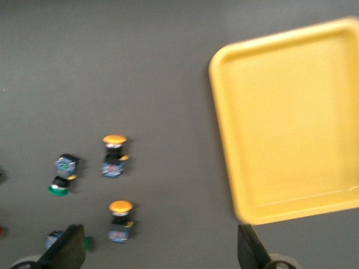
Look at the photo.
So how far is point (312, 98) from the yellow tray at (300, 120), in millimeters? distance from point (312, 98) to the yellow tray at (300, 120) is roughly 44 mm
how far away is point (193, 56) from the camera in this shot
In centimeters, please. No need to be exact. Looking through the camera, point (193, 56) is about 49 cm away.
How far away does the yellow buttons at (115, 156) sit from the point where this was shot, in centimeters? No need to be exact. From where the picture was taken, the yellow buttons at (115, 156) is about 49 cm away.
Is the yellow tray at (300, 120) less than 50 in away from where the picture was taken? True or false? True.
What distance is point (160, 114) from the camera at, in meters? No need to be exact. Measured from the camera, point (160, 114) is 0.50 m away.
